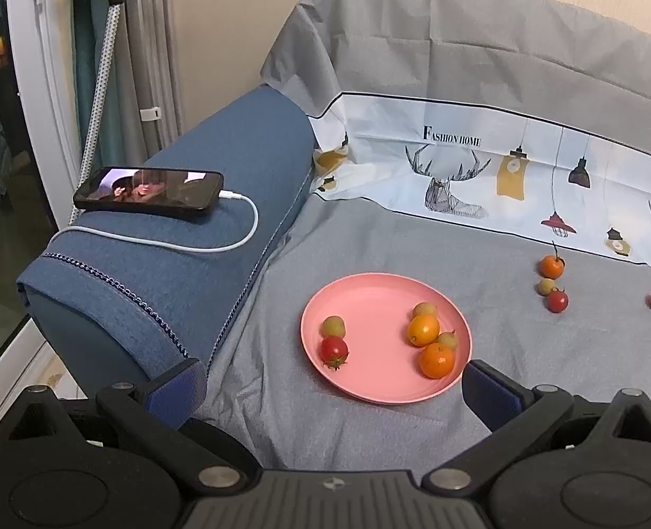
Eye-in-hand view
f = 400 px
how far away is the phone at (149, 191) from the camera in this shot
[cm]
I'd say 37.8 cm.
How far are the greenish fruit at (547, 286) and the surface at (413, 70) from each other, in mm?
~481 mm
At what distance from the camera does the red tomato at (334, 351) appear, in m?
Estimated at 0.412 m.
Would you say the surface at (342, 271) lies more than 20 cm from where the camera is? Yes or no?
yes
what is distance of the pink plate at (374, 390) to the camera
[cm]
I'd say 39.8 cm.
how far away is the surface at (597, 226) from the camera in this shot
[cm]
I'd say 66.4 cm.
